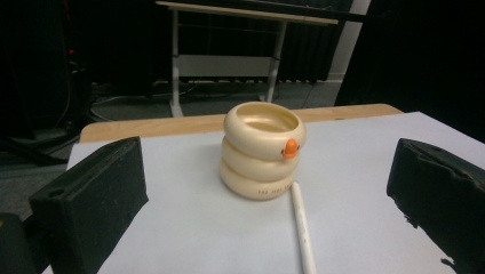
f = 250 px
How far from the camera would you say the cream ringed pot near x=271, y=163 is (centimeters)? 28.8 cm
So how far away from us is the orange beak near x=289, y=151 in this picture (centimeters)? 27.6 cm
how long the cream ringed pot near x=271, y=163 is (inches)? 5.1 in
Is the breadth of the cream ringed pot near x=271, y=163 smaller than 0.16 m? Yes
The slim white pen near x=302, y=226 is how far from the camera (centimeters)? 28.5 cm
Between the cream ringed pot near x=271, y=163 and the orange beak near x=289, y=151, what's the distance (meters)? 0.027 m
